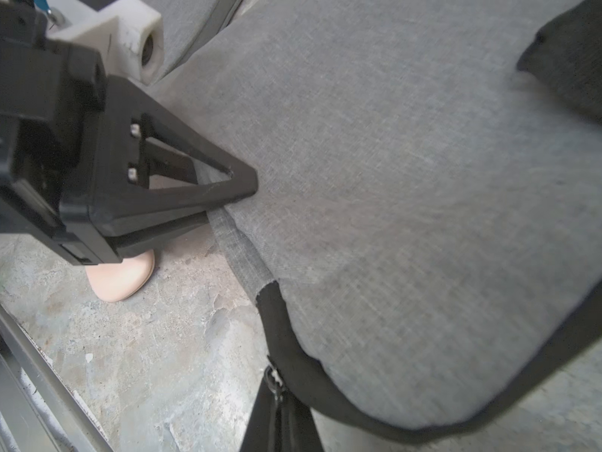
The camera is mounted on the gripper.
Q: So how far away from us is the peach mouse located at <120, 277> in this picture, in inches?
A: About 7.1 inches.
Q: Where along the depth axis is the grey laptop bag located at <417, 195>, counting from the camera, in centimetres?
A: About 10.7 centimetres.
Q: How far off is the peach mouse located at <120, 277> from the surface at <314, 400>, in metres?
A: About 0.174 metres.
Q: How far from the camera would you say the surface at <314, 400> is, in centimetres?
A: About 7.9 centimetres.
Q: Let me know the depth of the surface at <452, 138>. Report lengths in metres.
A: About 0.116 metres.
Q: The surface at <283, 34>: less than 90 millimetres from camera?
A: No.
